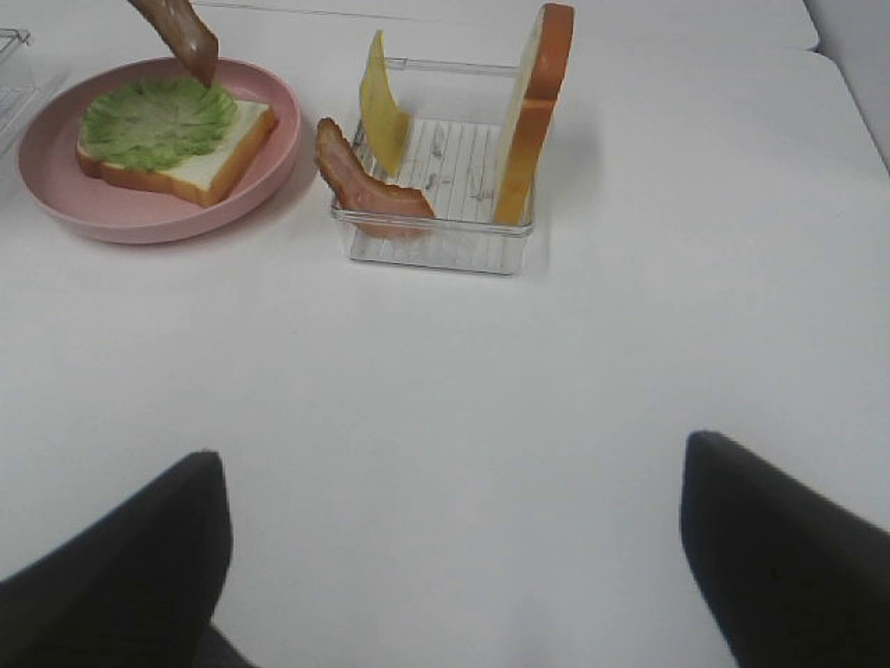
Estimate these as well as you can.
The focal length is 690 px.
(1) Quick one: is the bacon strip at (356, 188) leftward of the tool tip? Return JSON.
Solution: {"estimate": true}
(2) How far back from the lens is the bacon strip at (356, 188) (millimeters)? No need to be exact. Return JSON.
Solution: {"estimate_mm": 468}
